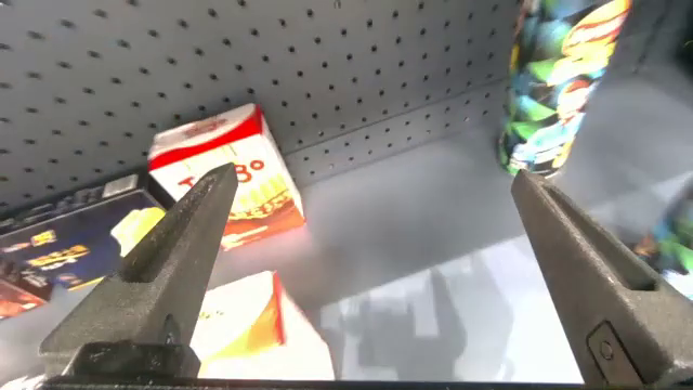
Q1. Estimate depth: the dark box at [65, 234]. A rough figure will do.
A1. 34 centimeters

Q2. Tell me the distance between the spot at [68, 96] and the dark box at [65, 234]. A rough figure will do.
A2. 13 centimeters

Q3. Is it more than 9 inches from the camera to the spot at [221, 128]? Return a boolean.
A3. True

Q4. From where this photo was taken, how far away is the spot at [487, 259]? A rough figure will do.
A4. 33 centimeters

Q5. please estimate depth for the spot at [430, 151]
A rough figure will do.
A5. 43 centimeters

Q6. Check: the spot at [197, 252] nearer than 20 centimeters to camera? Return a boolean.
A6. True

